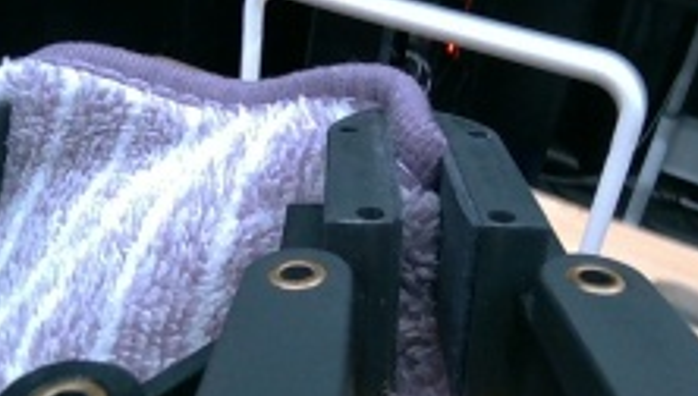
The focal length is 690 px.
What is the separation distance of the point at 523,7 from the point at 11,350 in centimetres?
185.6

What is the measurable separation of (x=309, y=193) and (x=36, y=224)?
0.059 metres

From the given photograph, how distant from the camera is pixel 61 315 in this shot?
123 millimetres

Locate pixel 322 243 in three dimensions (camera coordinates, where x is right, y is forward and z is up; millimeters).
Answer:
(-3, 84, -5)

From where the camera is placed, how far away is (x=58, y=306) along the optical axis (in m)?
0.126

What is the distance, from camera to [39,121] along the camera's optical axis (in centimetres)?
13.6

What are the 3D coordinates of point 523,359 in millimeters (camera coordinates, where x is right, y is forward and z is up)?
(20, 80, -19)

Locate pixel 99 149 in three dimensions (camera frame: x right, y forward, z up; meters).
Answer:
(-0.051, 0.138, 0.010)

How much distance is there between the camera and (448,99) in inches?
86.48

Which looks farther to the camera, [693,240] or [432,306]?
[693,240]

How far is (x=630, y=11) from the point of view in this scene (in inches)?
74.20

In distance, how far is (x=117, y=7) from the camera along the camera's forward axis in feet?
4.981

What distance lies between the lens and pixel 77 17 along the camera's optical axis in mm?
1466

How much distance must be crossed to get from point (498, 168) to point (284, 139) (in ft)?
0.136

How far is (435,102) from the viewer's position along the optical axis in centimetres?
219.8

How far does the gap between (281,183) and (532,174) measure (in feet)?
5.433

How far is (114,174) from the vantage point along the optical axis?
13.6cm

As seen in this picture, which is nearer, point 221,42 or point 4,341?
point 4,341

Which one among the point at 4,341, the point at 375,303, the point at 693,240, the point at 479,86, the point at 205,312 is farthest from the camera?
the point at 479,86

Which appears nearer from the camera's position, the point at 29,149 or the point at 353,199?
the point at 353,199

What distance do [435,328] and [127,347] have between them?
0.168 ft

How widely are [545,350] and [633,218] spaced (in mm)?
1733

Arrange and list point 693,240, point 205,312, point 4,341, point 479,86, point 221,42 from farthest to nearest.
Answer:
point 479,86 → point 693,240 → point 221,42 → point 4,341 → point 205,312
